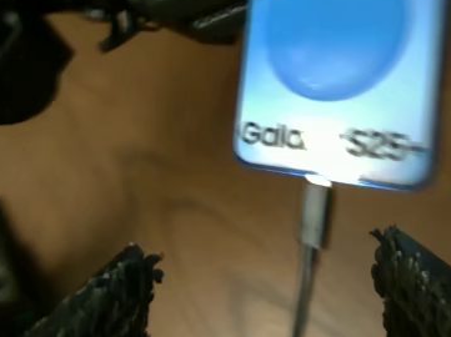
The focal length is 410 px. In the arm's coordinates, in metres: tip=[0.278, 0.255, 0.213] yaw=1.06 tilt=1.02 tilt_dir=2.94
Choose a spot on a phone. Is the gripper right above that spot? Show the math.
Phone: at (345, 39)
Spot straight below the gripper: (400, 326)
Gap right in the picture ≈ 0.026 m, ignoring height (the point only appears left of the landing spot because of the viewpoint)
Gap up in the picture ≈ 0.076 m
Picture right, in the arm's axes = (cos(yaw), sin(yaw)) = (cos(1.06), sin(1.06)) = (0.489, 0.872)
Picture up, in the arm's axes = (-sin(yaw), cos(yaw)) = (-0.872, 0.489)
Move = gap right * picture right + gap up * picture up = 0.026 * (0.489, 0.872) + 0.076 * (-0.872, 0.489) = (-0.054, 0.060) m
Goal = tip + move = (0.278, 0.255) + (-0.054, 0.060) = (0.224, 0.315) m
Distance to move = sqrt((-0.054)^2 + 0.060^2) = 0.081 m
Lined up (within 0.02 m)? 0.081 >= 0.02, so no
